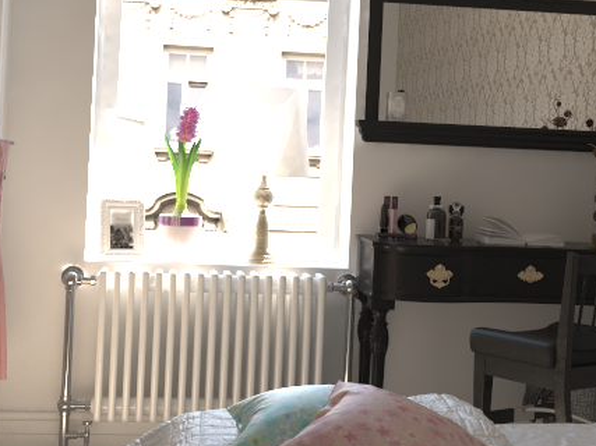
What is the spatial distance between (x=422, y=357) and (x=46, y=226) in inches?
56.9

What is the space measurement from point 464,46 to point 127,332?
1600 mm

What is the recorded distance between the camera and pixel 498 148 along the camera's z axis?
458 cm

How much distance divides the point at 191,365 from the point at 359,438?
2391 mm

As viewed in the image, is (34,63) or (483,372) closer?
(483,372)

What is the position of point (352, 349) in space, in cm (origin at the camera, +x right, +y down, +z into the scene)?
(20, 45, 445)

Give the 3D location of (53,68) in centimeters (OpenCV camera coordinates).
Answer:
(-86, -55, 437)

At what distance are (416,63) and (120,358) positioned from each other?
1.51m

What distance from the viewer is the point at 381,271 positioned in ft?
13.8

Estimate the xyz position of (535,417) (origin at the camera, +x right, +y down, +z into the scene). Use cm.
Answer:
(77, 63, 404)

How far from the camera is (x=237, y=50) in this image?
469 centimetres

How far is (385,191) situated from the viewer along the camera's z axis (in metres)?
4.53

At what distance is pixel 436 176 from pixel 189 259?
0.96 metres

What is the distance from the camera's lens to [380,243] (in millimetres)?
4181

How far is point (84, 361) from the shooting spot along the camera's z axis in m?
4.44

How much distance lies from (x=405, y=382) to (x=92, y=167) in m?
1.42

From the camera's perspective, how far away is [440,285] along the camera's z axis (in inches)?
163

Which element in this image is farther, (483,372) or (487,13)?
(487,13)

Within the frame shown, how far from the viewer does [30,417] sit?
442 cm

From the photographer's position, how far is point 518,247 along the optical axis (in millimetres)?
4213

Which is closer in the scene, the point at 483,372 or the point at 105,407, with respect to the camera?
the point at 483,372
